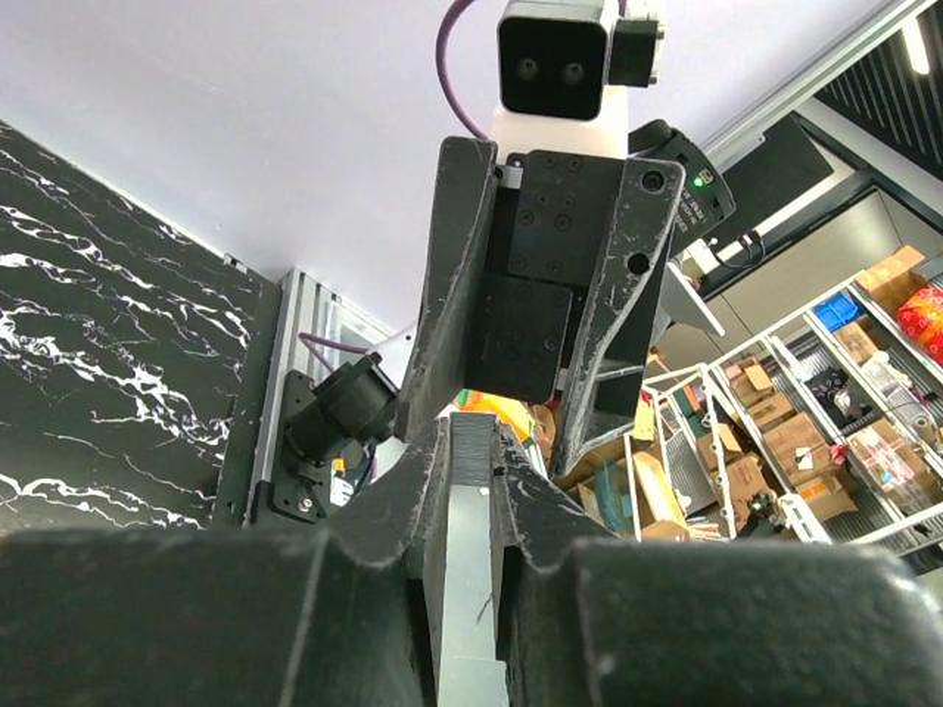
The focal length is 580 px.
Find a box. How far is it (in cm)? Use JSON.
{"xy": [856, 342], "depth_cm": 314.4}
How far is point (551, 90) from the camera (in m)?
0.229
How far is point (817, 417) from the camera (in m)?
3.145
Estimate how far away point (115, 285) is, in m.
0.589
